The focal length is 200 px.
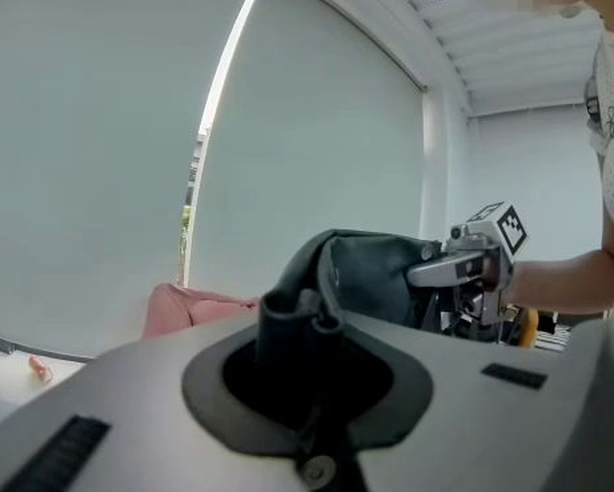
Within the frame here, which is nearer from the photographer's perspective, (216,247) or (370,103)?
(216,247)

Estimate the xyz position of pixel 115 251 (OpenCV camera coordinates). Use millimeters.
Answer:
(-631, 45, 516)

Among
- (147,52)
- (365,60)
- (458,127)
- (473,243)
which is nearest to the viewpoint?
(473,243)

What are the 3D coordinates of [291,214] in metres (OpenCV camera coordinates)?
(-0.071, -0.141, 0.883)

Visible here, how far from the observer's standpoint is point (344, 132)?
3.229 feet

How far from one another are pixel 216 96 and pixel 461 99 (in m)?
2.646

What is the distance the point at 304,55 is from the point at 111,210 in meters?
1.115

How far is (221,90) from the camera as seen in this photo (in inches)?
23.45

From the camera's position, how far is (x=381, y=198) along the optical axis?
49.51 inches

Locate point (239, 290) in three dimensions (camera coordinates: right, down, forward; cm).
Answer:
(-27.6, 18.6, 80.7)

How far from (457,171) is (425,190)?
472mm

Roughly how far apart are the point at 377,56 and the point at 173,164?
5.238ft

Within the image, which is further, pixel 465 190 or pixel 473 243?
pixel 465 190

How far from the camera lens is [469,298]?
25.1cm

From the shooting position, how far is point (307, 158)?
87.8cm

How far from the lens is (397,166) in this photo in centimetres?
132.9

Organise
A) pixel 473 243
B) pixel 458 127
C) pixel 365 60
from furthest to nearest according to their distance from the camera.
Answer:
pixel 458 127 > pixel 365 60 > pixel 473 243

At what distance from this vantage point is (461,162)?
5.641 feet

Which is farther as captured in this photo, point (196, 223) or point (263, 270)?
point (263, 270)

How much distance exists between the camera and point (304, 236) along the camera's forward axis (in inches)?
37.31

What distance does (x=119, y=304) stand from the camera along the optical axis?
21.51 inches

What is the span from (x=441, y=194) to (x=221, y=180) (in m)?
1.728

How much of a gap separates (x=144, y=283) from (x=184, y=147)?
50.1 centimetres
